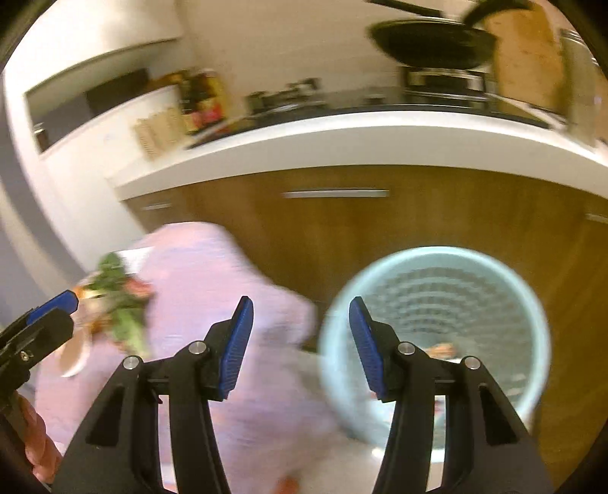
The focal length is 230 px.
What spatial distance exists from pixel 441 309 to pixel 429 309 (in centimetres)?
2.2

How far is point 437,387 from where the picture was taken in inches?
2.32

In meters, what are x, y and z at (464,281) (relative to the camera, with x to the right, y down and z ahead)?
(0.237, 0.050, 0.280)

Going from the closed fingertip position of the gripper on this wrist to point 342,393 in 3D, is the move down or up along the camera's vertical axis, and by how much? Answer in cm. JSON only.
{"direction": "down", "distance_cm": 10.0}

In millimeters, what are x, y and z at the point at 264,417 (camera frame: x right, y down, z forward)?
(-32, 141, 155)

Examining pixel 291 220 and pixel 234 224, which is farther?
pixel 234 224

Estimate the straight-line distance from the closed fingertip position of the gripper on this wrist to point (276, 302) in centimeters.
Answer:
15.4

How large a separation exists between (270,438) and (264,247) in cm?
37.8

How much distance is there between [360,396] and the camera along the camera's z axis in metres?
0.192

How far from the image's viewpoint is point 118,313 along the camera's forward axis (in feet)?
0.708

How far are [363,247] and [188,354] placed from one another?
0.344 metres

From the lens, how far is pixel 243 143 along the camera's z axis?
0.310 m

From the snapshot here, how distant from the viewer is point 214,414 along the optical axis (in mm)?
147

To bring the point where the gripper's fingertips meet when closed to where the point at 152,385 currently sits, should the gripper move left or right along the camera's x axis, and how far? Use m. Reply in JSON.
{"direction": "left", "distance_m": 0.054}

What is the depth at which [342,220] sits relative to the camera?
36.0cm

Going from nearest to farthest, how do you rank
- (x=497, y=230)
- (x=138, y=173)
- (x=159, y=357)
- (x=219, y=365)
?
(x=219, y=365) → (x=159, y=357) → (x=497, y=230) → (x=138, y=173)

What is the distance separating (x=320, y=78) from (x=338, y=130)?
0.621 m

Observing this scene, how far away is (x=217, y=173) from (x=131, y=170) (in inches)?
19.70

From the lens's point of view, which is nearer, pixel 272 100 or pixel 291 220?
pixel 291 220

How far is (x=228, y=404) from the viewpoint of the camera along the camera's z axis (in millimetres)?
154

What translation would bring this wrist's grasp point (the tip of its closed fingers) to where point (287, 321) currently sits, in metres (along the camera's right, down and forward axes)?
(-0.021, 0.055, 0.151)

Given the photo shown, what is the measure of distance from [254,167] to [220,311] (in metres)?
0.211

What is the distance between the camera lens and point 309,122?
30.1 cm

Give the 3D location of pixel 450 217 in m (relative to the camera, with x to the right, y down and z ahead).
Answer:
(0.207, -0.042, 0.279)

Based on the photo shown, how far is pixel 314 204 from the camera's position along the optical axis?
358 mm

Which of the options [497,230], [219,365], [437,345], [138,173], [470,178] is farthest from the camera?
[138,173]

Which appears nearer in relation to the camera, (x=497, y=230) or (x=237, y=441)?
(x=237, y=441)
